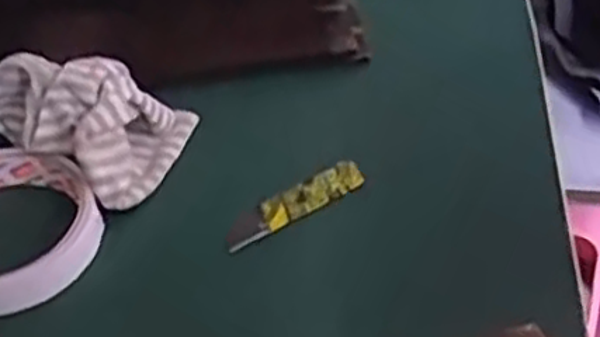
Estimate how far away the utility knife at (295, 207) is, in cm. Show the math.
Opposite edges: (227, 240), (360, 170)
Real size parallel to the image plane ≈ 7.2 cm
Size in the image = √((360 − 227)² + (240 − 170)²) = 150 px
Focal length ≈ 890 px
Distance from the camera = focal length × real size ÷ size in the image = 890 × 7.2 ÷ 150 = 42.7 cm
